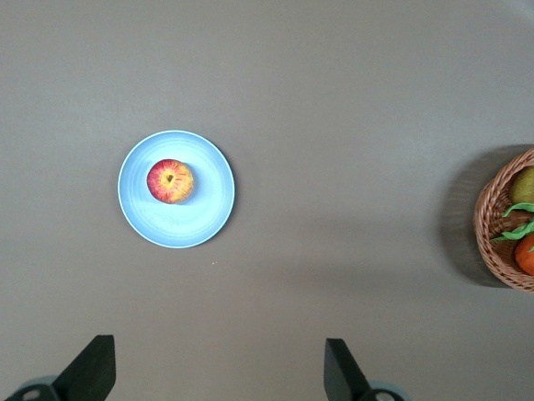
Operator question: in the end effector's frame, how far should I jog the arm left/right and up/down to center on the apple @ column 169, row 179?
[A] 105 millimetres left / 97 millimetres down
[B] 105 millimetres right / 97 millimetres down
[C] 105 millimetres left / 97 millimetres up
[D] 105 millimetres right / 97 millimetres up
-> C
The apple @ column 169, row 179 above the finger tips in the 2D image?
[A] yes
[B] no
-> A
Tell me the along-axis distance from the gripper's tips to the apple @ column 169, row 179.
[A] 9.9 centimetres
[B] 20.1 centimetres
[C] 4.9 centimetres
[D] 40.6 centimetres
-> D
